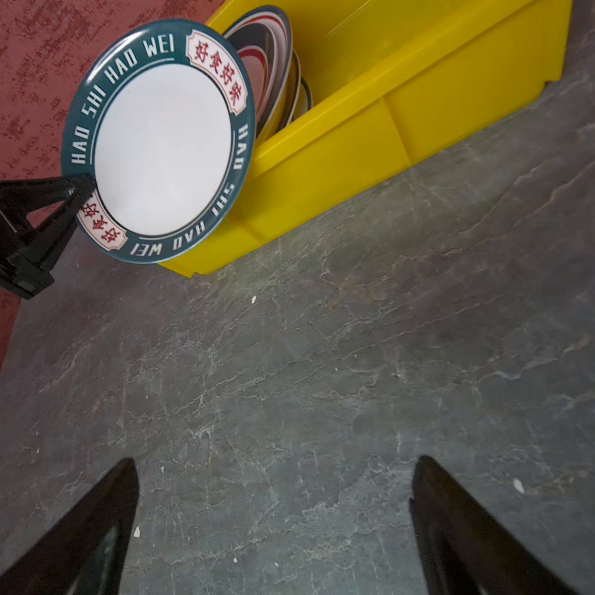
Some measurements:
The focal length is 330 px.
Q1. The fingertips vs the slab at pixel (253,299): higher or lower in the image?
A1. In the image, the fingertips appear lower than the slab at pixel (253,299).

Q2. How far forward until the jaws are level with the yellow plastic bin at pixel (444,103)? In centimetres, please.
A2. Approx. 18.5 cm.

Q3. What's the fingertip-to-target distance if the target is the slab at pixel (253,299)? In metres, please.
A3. About 0.237 m from the slab at pixel (253,299).

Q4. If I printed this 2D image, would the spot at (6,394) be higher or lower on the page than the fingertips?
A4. The spot at (6,394) is higher in the 2D image.

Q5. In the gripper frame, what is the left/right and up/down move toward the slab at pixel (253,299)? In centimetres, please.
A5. The sideways and vertical offset from the gripper's axis to the slab at pixel (253,299) is 1.8 cm left and 6.5 cm down.

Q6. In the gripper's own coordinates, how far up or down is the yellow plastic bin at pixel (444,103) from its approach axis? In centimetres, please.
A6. For the arm to point straight at the yellow plastic bin at pixel (444,103), its up/down shift in the gripper's own frame is 9.3 cm up.

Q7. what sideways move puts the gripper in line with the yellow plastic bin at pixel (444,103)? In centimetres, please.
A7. For the yellow plastic bin at pixel (444,103): 11.2 cm right.

